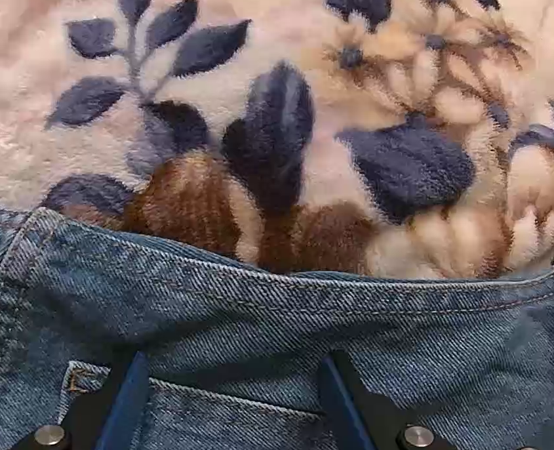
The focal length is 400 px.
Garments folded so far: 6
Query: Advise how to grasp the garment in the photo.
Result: Pinch a fold of the fabric firmly between both fingers before lifting it.
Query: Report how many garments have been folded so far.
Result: 6 garments
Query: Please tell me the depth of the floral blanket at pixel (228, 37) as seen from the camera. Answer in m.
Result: 0.132 m
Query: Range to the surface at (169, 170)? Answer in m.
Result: 0.122 m
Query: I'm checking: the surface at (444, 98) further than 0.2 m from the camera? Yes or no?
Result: no
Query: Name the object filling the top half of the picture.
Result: A floral blanket
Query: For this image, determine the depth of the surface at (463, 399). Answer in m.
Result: 0.114 m
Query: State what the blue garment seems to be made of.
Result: Denim
